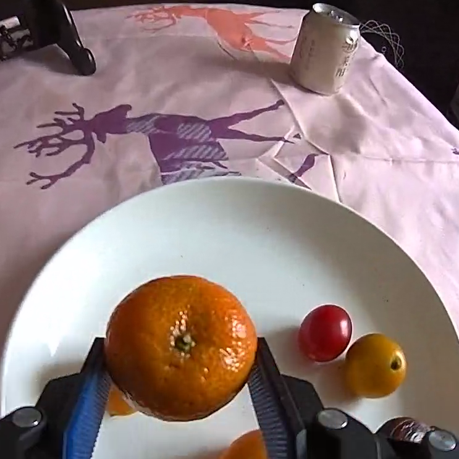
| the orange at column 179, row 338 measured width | 4.3 cm. |
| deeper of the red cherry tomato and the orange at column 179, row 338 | The red cherry tomato. |
